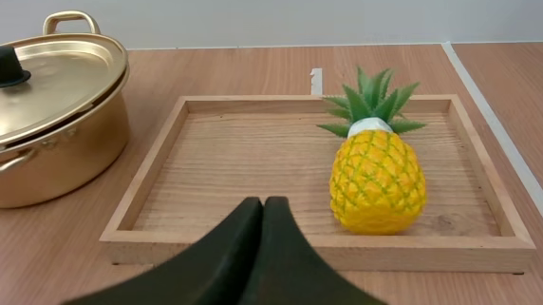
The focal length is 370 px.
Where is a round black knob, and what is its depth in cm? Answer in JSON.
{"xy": [13, 75], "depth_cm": 27.6}
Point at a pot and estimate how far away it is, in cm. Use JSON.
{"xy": [64, 121], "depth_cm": 25.0}
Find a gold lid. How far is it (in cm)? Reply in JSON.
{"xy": [74, 66], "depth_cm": 30.4}
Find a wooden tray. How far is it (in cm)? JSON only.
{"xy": [222, 149], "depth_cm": 31.0}
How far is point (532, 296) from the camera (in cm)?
20.9
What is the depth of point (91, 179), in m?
0.30
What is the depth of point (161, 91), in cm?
40.5
